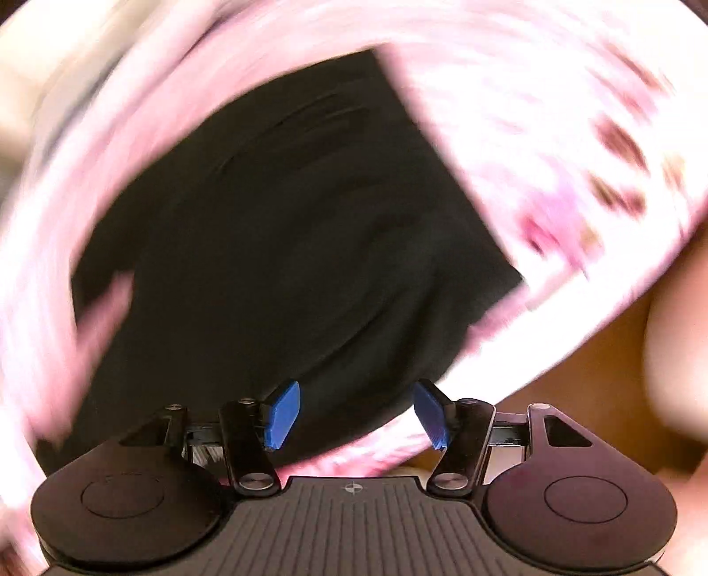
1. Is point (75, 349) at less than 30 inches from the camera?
yep
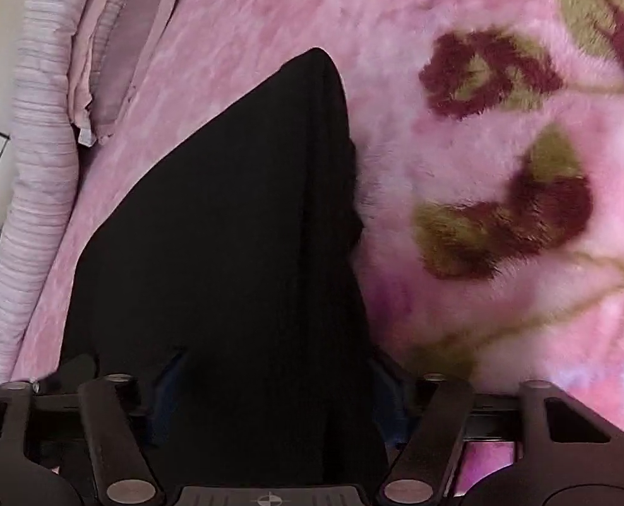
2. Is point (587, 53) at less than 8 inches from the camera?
yep
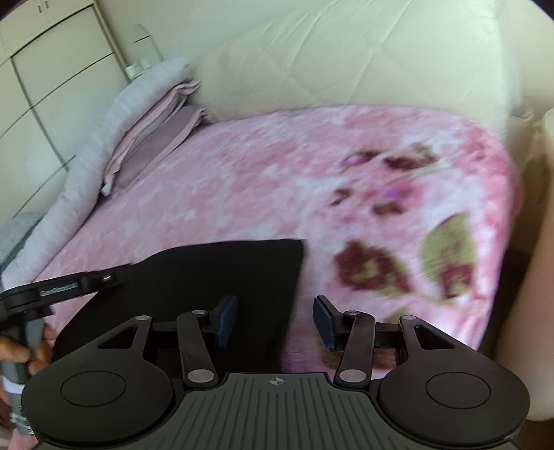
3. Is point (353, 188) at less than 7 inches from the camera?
nope
